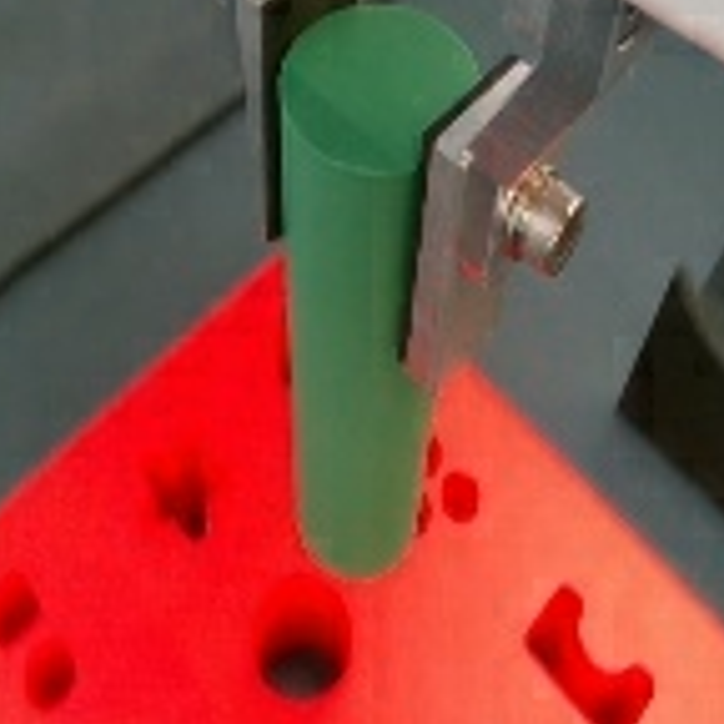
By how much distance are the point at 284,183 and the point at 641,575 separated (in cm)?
21.2

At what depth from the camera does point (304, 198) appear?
0.416 ft

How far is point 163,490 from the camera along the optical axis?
313mm

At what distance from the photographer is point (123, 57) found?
1.384 ft

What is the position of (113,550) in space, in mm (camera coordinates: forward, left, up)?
(283, 92, -52)

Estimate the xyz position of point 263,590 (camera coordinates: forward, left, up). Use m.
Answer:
(0.280, 0.035, -0.062)

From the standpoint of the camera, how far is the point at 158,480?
310 millimetres

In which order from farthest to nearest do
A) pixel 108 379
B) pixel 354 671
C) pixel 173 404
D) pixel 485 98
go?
pixel 108 379 > pixel 173 404 > pixel 354 671 > pixel 485 98

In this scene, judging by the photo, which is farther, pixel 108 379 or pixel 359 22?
pixel 108 379

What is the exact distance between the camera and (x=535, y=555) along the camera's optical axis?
0.29 meters

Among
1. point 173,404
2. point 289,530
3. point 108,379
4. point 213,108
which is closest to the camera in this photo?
point 289,530

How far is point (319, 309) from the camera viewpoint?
0.14m

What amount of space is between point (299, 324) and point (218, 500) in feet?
0.53

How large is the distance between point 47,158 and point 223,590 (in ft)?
0.72

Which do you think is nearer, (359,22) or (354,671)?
(359,22)

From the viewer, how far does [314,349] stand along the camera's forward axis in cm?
14.6

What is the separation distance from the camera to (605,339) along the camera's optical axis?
1.330 feet

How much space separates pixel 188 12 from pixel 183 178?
70 mm

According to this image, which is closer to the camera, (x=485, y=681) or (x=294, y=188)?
(x=294, y=188)

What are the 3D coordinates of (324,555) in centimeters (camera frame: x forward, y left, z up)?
(18.8, 0.9, -3.5)

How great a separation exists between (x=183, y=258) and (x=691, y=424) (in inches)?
9.97

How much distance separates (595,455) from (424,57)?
0.893 feet

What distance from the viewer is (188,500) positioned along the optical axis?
1.056ft
